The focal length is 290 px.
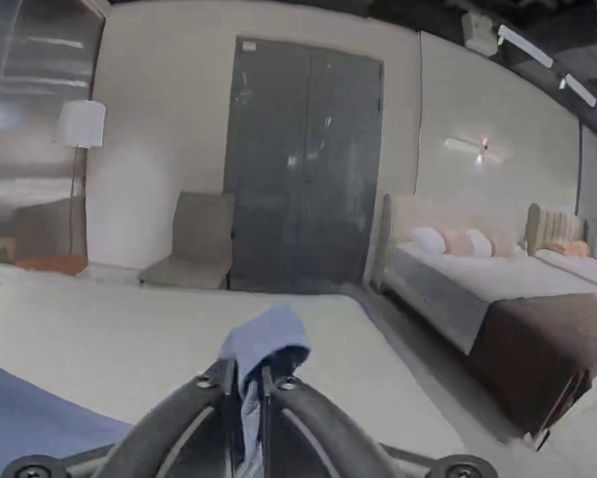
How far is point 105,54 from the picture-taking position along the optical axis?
1.930 metres

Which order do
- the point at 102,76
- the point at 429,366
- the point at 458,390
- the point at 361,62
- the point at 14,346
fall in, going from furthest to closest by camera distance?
the point at 361,62 → the point at 102,76 → the point at 429,366 → the point at 458,390 → the point at 14,346

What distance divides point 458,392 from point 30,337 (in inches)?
71.72

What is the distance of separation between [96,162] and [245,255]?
65.68 inches

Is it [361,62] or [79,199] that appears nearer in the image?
[79,199]

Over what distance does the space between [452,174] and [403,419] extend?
299.1 cm

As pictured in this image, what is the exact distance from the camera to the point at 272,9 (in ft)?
7.171

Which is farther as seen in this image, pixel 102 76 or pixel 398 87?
pixel 398 87

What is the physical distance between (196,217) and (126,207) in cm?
114.0

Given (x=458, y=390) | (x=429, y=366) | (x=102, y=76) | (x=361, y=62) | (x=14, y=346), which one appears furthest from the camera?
(x=361, y=62)

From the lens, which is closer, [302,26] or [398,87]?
[302,26]

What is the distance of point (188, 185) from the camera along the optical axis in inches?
93.90

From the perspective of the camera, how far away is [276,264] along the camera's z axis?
9.012ft

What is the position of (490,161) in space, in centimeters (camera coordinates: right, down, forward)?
(235.8, -91.7, 296.2)

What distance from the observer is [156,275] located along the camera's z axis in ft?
4.372

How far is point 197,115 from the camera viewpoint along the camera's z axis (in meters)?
2.273

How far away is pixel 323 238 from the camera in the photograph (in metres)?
2.788

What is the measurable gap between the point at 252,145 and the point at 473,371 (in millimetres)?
2362

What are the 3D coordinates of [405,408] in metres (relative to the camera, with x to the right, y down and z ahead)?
(0.246, 0.365, 0.540)

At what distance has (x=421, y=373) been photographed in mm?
1437

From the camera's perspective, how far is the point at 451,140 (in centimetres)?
279.9

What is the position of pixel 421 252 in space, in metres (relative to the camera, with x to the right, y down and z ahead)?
(1.002, 0.111, 2.232)

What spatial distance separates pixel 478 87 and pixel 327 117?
204.6 centimetres
